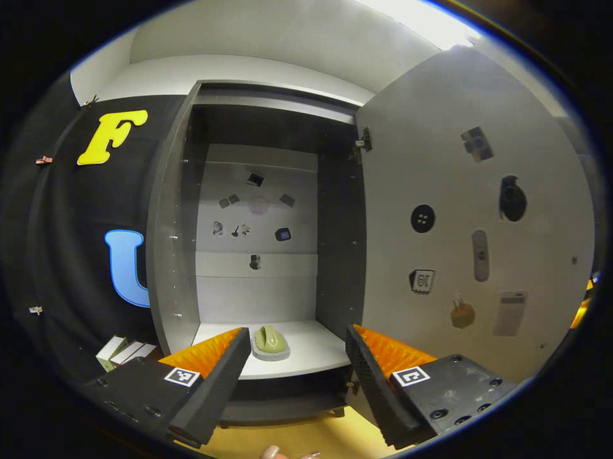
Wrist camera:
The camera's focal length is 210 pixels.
Seen from the camera, the grey cabinet near (171, 242) lies at a depth of 301 millimetres.
The distance between the lens and the spot at pixel (325, 248) is 589 millimetres.
The distance from the camera to the spot at pixel (403, 188) is 277 millimetres.
